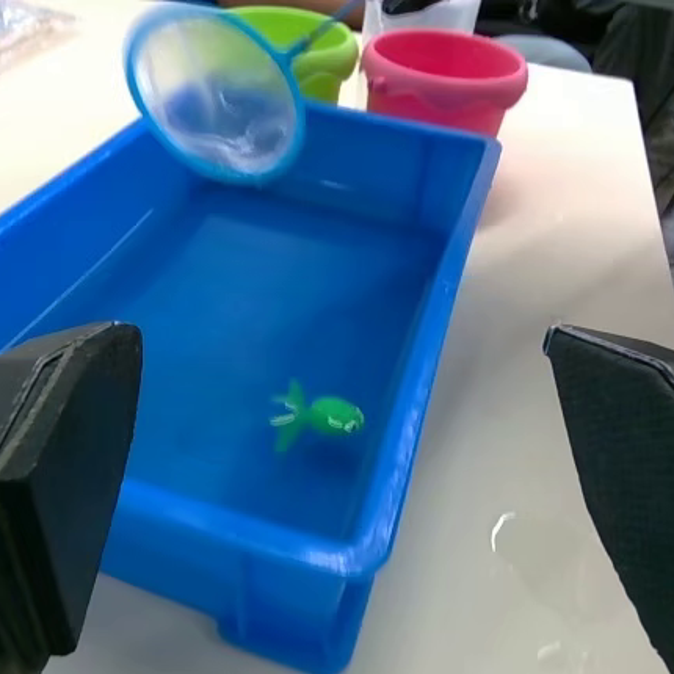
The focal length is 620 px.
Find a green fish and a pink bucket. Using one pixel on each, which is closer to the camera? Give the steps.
Green fish: at (331, 416), depth ≈ 25.3 cm
Pink bucket: at (425, 79), depth ≈ 38.0 cm
Depths: 25.3 < 38.0
Closer to the camera: green fish
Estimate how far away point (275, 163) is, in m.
0.26
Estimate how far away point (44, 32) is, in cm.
62.3
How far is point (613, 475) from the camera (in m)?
0.08
